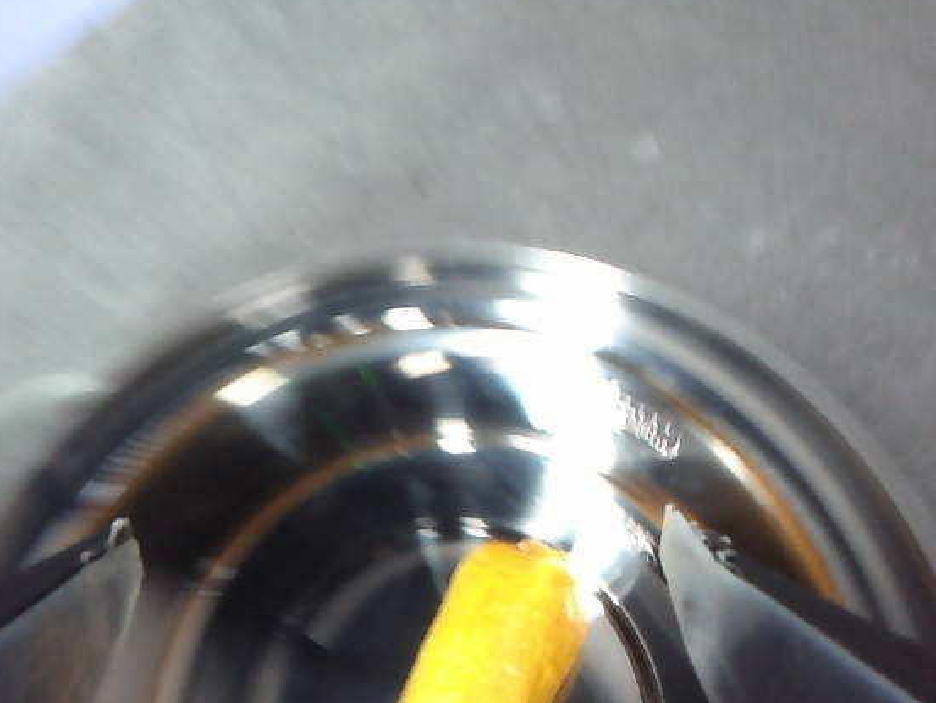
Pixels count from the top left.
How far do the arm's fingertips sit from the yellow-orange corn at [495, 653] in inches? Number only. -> 3.6
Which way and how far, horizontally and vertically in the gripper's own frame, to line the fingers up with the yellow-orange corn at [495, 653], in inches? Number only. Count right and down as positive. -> 0.9, 2.7
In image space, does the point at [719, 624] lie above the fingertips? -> no
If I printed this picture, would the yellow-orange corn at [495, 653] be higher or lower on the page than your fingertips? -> lower
